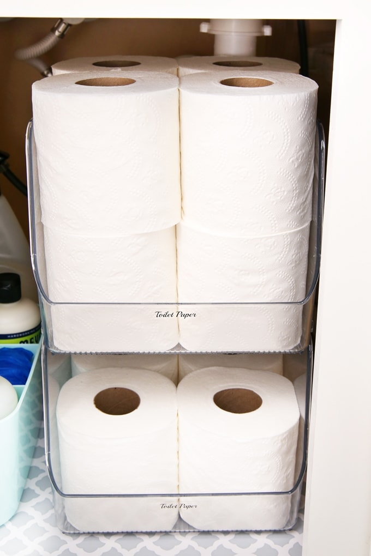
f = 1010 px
The physical width of the toilet paper roll @ 108,152 comes out to 0.117 m.
The distance from the camera to the roll core hole @ 106,82 is 0.790 m.
Taking its longest dimension, the printed label @ 173,314 measures about 0.031 m.
